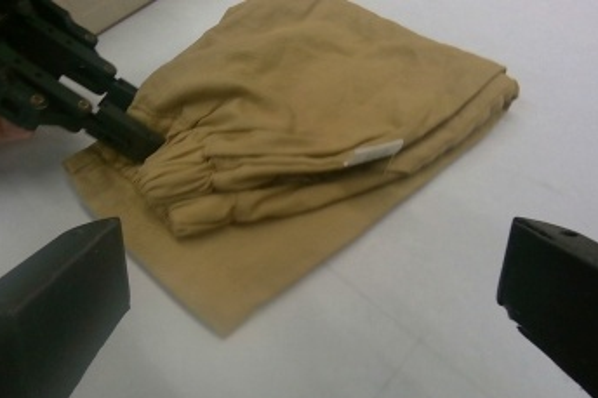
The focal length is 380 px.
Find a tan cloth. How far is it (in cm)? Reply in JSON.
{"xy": [306, 82], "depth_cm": 23.4}
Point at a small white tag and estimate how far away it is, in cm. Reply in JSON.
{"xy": [374, 152], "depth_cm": 19.0}
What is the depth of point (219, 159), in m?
0.189
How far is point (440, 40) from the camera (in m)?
0.266
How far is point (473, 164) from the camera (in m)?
0.211
